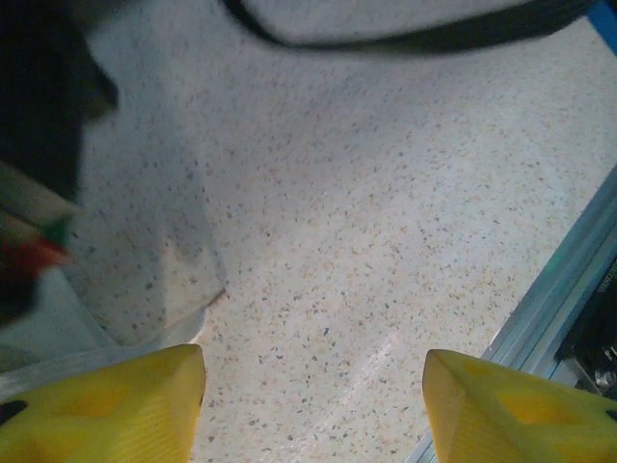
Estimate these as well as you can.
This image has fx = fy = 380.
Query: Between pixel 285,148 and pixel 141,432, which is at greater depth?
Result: Pixel 285,148
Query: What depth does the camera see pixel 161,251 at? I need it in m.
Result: 0.218 m
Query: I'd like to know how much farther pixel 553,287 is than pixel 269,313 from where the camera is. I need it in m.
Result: 0.087 m
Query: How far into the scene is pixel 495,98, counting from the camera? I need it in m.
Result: 0.348 m
